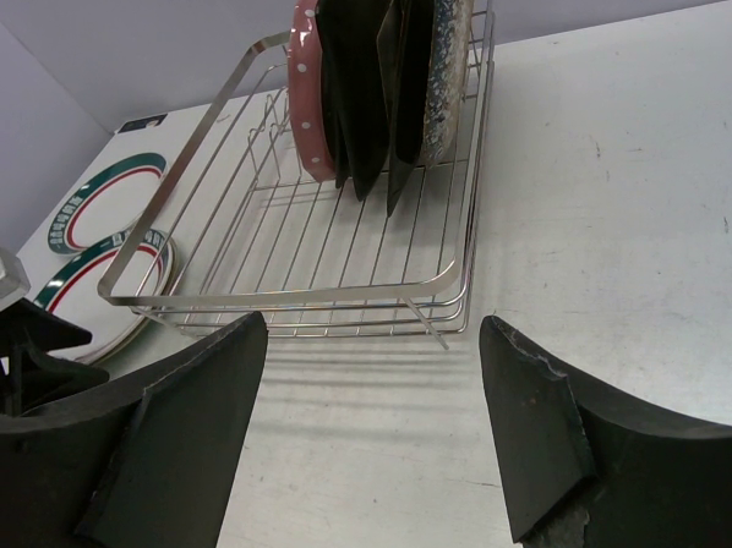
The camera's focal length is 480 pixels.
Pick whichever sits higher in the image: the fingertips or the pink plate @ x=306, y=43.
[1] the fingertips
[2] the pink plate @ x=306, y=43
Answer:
[2]
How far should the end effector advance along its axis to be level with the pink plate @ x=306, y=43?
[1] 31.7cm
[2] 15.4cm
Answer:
[1]
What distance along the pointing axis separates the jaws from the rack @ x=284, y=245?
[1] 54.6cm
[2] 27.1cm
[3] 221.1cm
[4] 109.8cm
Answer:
[2]
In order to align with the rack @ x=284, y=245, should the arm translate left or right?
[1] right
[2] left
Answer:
[2]
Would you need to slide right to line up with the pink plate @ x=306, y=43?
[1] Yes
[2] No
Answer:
[2]
